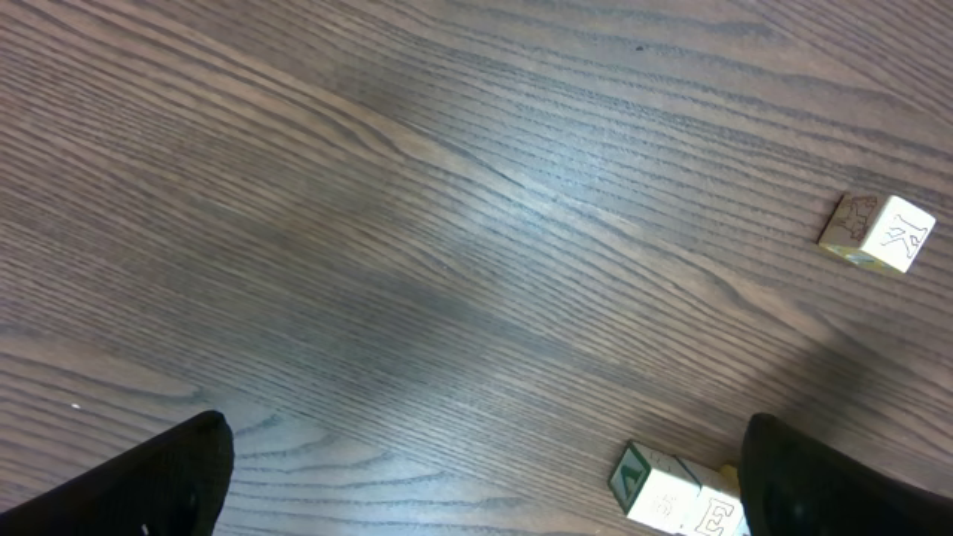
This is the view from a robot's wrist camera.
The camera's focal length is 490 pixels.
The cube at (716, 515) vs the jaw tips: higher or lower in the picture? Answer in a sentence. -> In the picture, the cube at (716, 515) appears lower than the jaw tips.
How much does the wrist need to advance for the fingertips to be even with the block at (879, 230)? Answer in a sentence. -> The axial distance from the jaws to the block at (879, 230) is 150 mm.
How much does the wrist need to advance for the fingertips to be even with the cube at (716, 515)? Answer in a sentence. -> The axial distance from the jaws to the cube at (716, 515) is 99 mm.
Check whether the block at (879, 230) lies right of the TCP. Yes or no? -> yes
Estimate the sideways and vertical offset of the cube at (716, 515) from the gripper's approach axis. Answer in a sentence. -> The sideways and vertical offset from the gripper's axis to the cube at (716, 515) is 126 mm right and 155 mm down.
